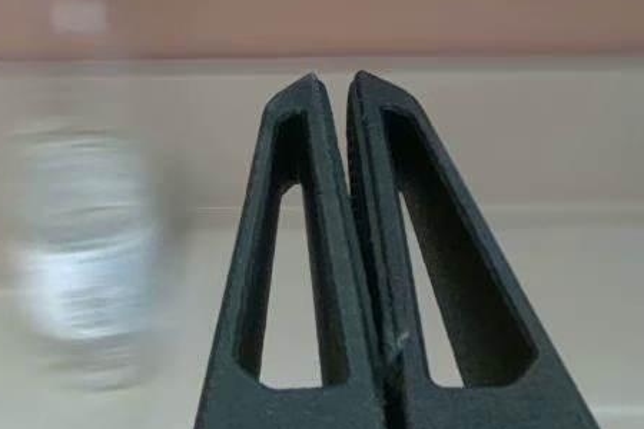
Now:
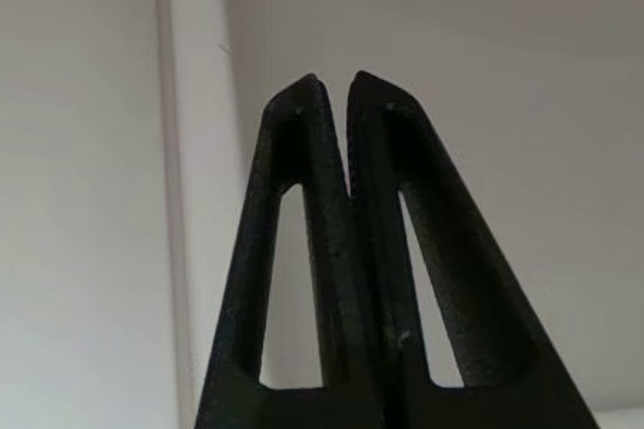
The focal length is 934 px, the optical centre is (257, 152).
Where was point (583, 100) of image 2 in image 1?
out of view
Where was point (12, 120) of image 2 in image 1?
out of view
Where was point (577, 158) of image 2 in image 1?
out of view
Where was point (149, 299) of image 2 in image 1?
out of view
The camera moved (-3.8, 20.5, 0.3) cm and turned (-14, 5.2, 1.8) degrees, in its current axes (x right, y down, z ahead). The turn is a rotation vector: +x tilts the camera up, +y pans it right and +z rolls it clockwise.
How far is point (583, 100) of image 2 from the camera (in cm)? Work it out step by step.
Match in image 1: out of view, so can't triangulate
Depth by eye ≈ 38.2 cm
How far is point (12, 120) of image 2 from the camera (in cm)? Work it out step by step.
Match in image 1: out of view, so can't triangulate
Depth by eye ≈ 33.1 cm
